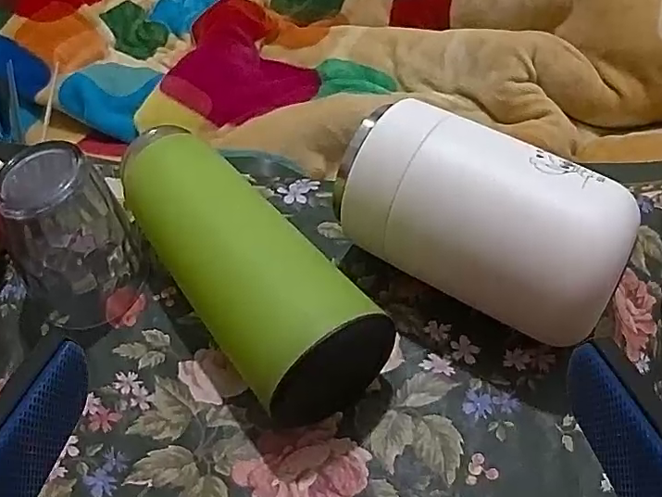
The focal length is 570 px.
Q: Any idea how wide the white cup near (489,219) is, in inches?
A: 3.1 in.
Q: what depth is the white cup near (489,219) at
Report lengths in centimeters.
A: 23.7 cm.
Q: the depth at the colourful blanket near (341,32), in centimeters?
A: 69.0 cm.
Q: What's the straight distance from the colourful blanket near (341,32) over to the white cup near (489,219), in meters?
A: 0.498 m.
